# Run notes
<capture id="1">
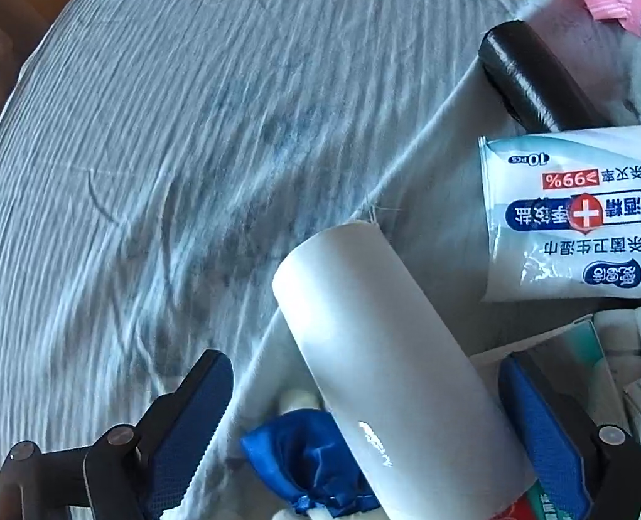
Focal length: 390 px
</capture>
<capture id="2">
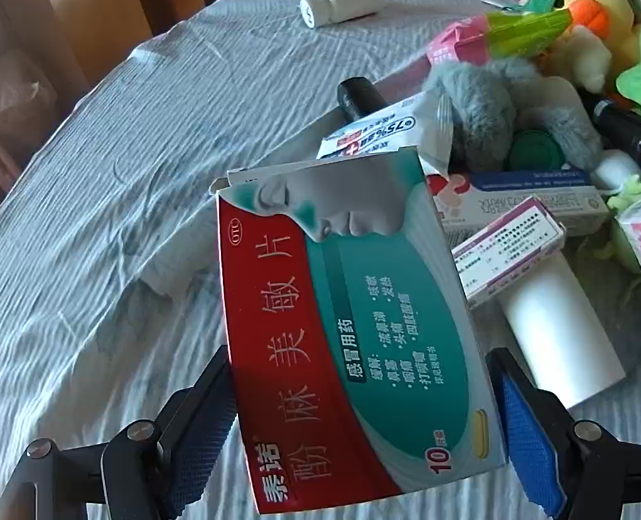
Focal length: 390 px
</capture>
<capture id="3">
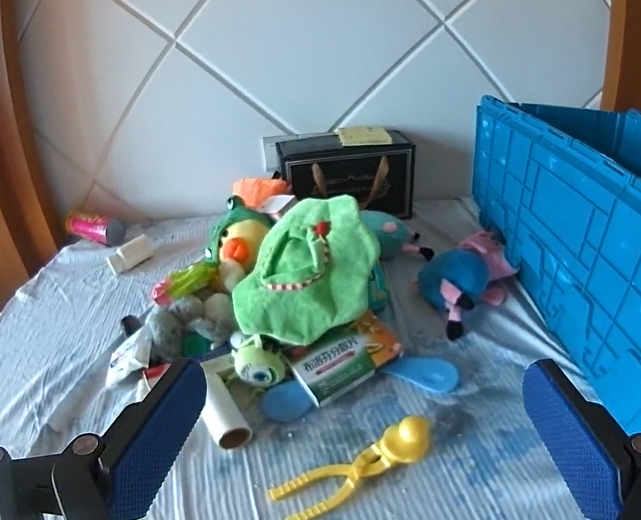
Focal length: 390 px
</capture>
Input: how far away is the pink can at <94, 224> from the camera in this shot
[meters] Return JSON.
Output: {"answer_m": 0.88}
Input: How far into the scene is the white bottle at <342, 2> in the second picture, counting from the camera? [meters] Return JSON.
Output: {"answer_m": 0.43}
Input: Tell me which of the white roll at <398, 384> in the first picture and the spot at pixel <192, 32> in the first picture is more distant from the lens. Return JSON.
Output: {"answer": "spot at pixel <192, 32> in the first picture"}
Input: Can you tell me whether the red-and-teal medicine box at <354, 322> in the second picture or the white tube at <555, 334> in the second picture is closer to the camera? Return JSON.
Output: {"answer": "red-and-teal medicine box"}
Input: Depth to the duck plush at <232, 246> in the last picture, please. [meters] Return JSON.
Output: {"answer_m": 0.64}
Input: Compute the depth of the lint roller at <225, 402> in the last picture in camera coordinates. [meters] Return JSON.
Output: {"answer_m": 0.46}
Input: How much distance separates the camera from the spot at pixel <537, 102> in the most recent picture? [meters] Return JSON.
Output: {"answer_m": 0.83}
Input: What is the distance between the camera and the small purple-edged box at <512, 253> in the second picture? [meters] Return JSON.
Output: {"answer_m": 0.18}
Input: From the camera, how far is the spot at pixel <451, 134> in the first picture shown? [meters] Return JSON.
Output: {"answer_m": 0.18}
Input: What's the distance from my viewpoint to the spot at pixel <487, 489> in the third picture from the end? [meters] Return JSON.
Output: {"answer_m": 0.08}
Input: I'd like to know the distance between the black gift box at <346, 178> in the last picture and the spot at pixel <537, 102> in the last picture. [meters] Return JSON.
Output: {"answer_m": 0.56}
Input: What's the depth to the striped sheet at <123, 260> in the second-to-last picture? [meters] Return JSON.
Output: {"answer_m": 0.29}
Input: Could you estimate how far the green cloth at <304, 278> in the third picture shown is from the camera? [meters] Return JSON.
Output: {"answer_m": 0.50}
